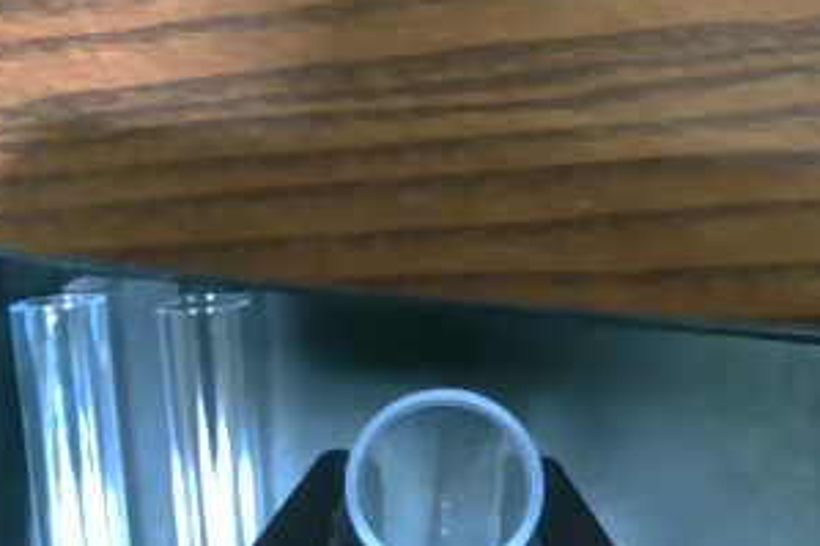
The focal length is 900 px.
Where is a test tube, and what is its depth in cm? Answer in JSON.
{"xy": [61, 327], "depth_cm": 16.8}
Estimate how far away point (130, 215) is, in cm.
17.4
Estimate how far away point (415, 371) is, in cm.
16.8
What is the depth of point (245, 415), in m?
0.170
